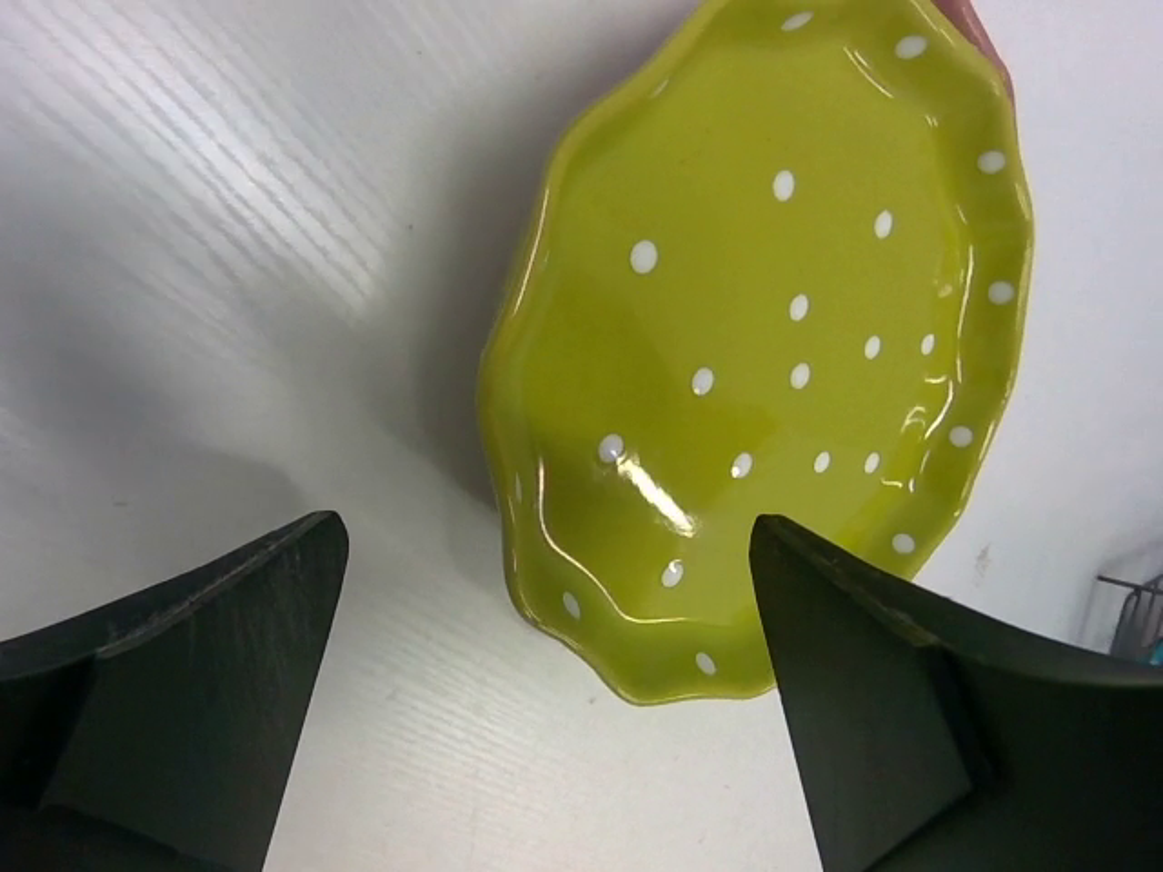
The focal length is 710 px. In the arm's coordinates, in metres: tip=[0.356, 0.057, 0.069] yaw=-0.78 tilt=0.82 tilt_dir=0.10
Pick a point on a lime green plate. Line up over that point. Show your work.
Lime green plate: at (765, 307)
Spot straight below the gripper: (513, 507)
Offset right in the picture ~ 0.083 m
Offset up in the picture ~ 0.040 m
Picture right, in the arm's axes = (cos(yaw), sin(yaw)) = (cos(-0.78), sin(-0.78)) = (0.711, -0.703)
Picture up, in the arm's axes = (-sin(yaw), cos(yaw)) = (0.703, 0.711)
Move = offset right * picture right + offset up * picture up = 0.083 * (0.711, -0.703) + 0.040 * (0.703, 0.711) = (0.087, -0.030) m
Target = tip + move = (0.356, 0.057) + (0.087, -0.030) = (0.443, 0.027) m
Distance to move = sqrt(0.087**2 + (-0.030)**2) = 0.092 m
Already lined up (within 0.02 m)? 0.092 >= 0.02, so no
